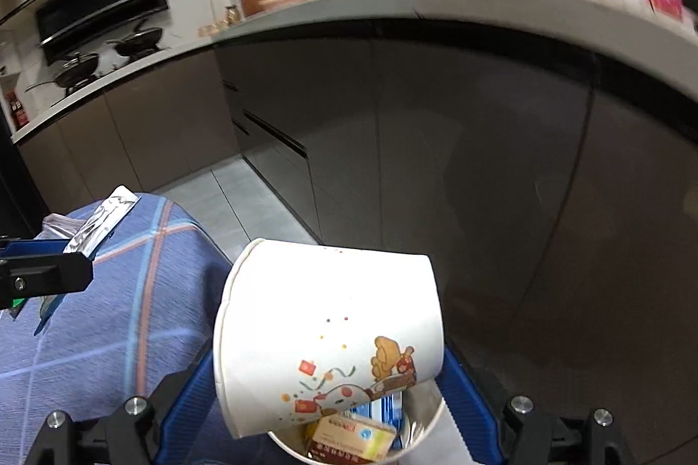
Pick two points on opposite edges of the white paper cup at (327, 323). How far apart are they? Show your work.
Physical span ≈ 6.4 cm
Opposite edges: (327, 246), (329, 413)
Apparent span = sqrt((329 - 327)^2 + (413 - 246)^2) = 167 px
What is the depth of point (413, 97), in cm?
38.7
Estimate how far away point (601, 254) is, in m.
0.229
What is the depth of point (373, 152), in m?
0.545
